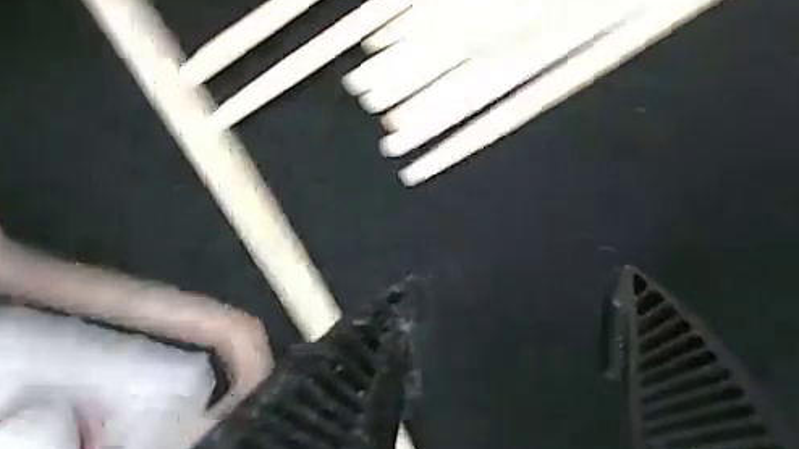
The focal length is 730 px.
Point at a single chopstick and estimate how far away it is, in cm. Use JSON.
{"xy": [185, 117], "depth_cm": 18.8}
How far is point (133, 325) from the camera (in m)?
0.204
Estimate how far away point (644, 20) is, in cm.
19.3
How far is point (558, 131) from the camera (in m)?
0.199
